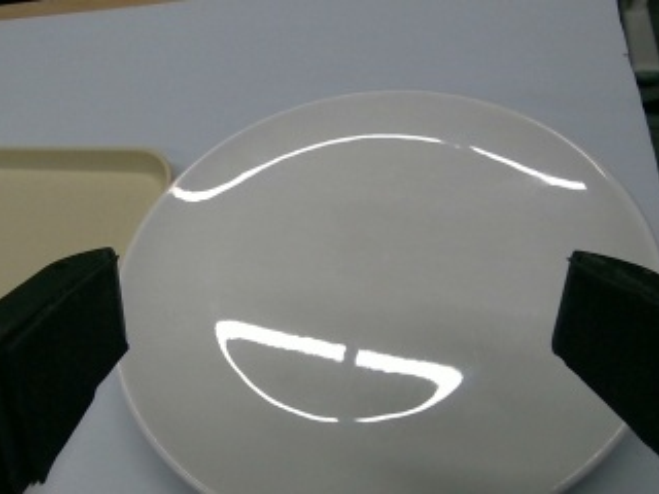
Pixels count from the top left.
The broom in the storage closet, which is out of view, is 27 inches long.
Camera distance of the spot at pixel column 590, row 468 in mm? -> 127 mm
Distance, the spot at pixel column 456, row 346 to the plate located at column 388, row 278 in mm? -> 38 mm
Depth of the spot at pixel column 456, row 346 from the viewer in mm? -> 156 mm
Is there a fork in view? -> No, there is no fork in view.
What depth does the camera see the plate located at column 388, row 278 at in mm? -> 180 mm
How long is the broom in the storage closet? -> The broom in the storage closet is 27 inches long.
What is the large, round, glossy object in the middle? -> A plate
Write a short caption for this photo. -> A shiny, empty piece of round tableware sits between two black gripper fingers on a pale surface.
